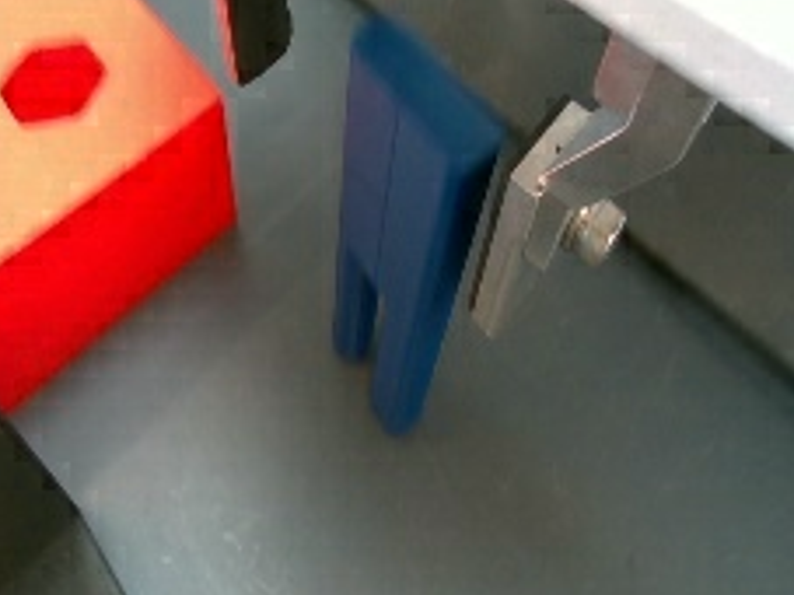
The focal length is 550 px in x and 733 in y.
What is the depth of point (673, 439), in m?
0.193
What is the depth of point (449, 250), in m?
0.125
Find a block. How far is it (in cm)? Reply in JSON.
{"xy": [421, 148], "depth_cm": 11.3}
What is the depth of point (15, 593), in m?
0.154
